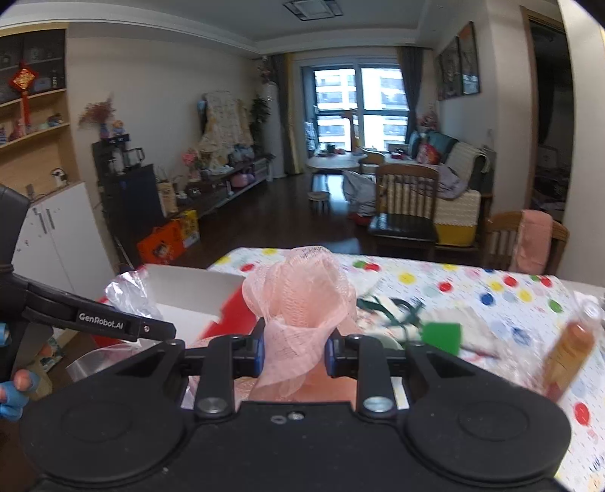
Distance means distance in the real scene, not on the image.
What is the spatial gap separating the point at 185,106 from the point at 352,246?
8.357 ft

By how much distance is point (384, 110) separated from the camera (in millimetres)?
4268

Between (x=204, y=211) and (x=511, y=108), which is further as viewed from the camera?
(x=204, y=211)

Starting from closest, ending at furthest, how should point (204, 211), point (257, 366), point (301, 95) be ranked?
point (257, 366), point (204, 211), point (301, 95)

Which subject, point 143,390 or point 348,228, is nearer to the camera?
point 143,390

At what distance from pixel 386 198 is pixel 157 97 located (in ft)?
8.35

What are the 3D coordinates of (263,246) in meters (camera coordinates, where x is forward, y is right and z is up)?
(2.521, -0.297, 0.113)

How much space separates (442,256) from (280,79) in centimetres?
405.0

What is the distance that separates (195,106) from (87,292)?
2.58 m

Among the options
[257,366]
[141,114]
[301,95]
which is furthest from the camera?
[301,95]

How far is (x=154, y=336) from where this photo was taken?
19.5 centimetres

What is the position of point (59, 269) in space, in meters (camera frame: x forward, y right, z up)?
(1.402, -1.596, -0.072)

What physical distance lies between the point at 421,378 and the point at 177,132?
3.43 metres

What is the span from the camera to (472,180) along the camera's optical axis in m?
1.72

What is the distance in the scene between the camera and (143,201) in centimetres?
213.9

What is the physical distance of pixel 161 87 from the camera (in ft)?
7.94

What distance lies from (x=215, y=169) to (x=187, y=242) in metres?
1.26

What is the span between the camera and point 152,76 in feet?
7.36

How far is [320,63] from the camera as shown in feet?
13.28

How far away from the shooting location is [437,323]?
1.352 ft

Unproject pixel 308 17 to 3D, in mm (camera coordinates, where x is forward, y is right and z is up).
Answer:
(2642, 152, 3104)

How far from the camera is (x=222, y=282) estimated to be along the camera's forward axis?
52.2 centimetres

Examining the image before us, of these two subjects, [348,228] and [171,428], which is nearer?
[171,428]
